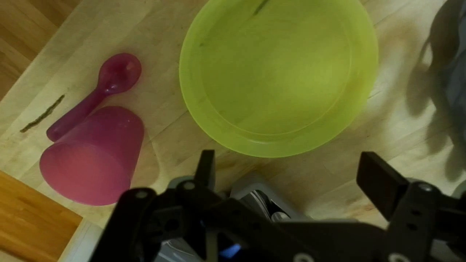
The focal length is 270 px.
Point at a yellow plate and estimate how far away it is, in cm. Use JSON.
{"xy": [278, 78], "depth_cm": 27.2}
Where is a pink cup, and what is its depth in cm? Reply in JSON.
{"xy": [93, 164], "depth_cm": 22.8}
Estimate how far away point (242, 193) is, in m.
0.303
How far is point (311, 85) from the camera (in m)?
0.276
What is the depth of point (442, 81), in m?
0.254
